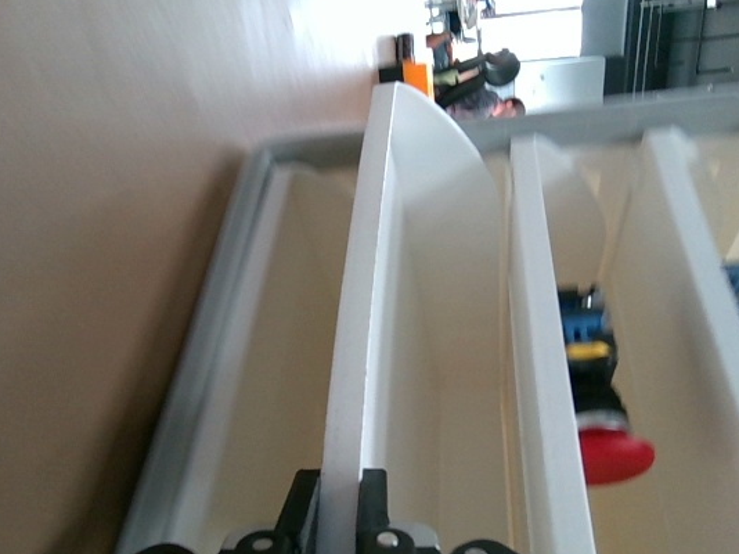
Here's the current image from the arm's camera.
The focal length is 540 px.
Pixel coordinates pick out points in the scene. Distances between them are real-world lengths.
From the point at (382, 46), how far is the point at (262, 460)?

around 67.1 centimeters

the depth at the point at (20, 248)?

around 15.4 centimeters

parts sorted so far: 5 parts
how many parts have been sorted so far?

5 parts

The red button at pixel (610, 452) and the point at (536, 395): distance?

around 3.4 centimeters

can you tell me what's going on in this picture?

a black gripper is at the edge of a white divider in a set of pale compartments, with a blurry room and people in the background.

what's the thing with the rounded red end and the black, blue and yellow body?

it looks like a red push button with its switch body attached.

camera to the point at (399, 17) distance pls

around 93.0 centimeters

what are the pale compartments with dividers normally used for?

they're used to keep small parts sorted and separated.

